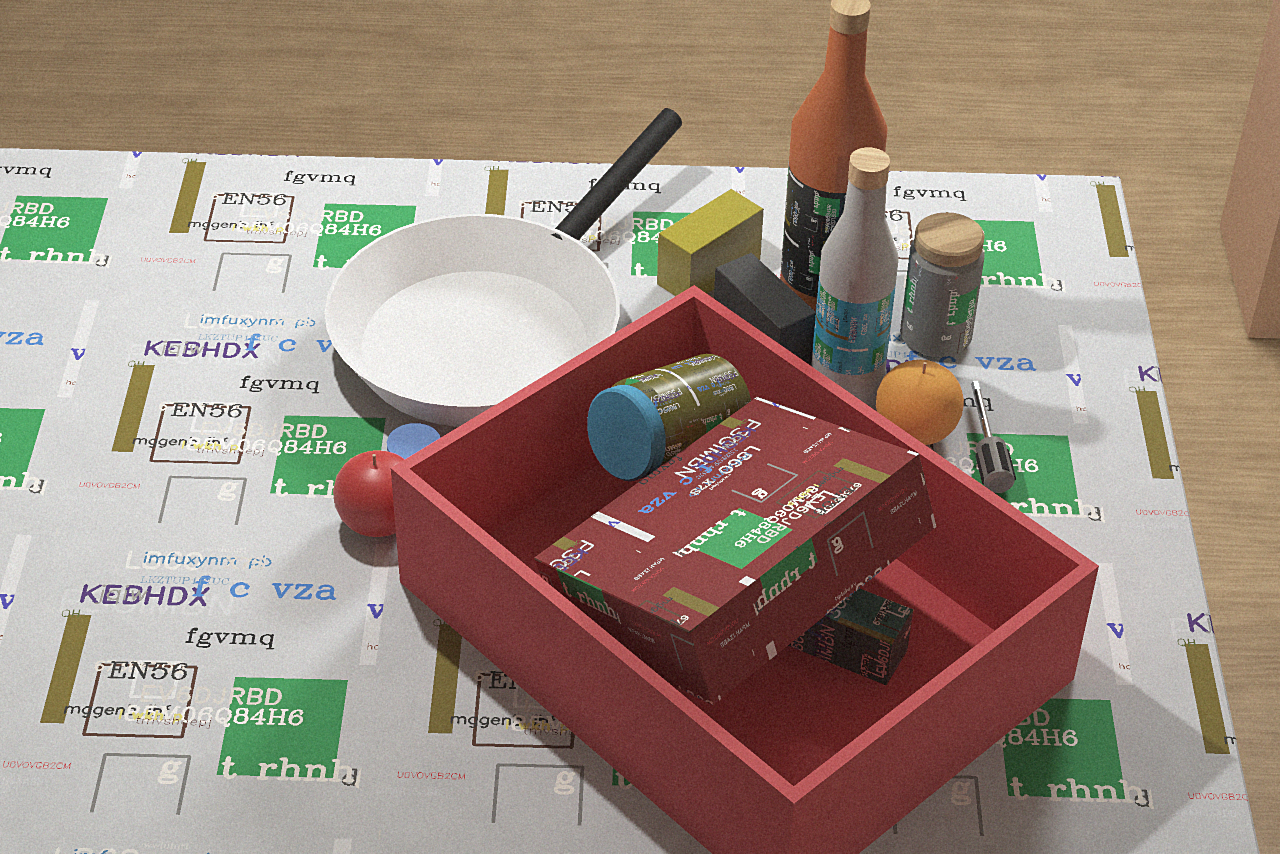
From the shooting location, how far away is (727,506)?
63.51 inches

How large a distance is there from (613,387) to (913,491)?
0.235 m

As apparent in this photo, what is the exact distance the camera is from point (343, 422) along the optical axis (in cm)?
187.5

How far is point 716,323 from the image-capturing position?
1804 mm

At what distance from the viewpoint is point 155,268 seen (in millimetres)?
2009

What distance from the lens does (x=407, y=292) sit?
1985mm

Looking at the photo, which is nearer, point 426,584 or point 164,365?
point 426,584

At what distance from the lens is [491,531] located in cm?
178.4

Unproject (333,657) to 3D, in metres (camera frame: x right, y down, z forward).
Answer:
(-0.222, 0.167, 1.697)

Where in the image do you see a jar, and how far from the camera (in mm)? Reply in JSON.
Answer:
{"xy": [662, 413], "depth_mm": 1682}

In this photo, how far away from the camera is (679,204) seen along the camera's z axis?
2.084 metres

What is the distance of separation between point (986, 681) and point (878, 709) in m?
0.113

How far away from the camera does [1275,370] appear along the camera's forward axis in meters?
3.128

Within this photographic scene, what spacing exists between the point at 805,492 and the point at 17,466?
642mm

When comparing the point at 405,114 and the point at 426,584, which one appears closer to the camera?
the point at 426,584

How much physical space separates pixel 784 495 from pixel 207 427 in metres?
0.517

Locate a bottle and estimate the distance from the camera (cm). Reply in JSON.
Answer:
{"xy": [857, 283], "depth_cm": 180.0}

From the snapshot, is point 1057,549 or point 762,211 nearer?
point 1057,549

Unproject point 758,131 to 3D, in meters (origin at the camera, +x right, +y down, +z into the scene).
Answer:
(0.176, -0.440, 3.494)
